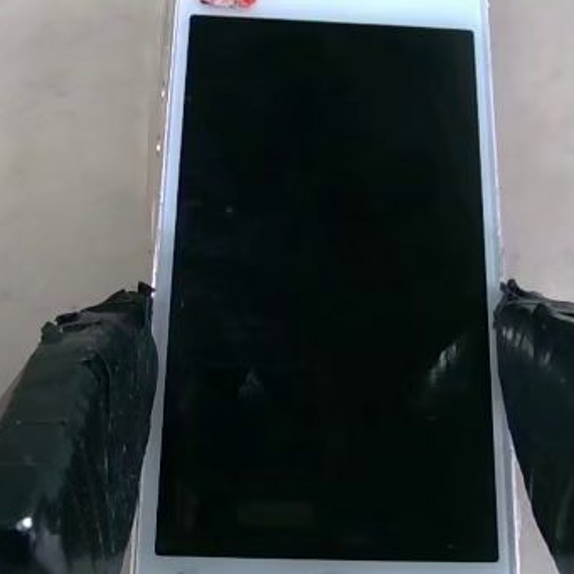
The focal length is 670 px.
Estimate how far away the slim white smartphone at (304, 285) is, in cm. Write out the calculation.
Actual size ≈ 5.2 cm
Edge pixels: (157, 285), (499, 285)
Size in the image = 499 − 157 = 342 px
Depth = focal length × actual size / size in the image = 670 × 5.2 / 342 = 10.2 cm
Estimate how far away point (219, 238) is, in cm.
10.0
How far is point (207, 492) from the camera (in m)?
0.091
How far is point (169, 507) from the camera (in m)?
0.091
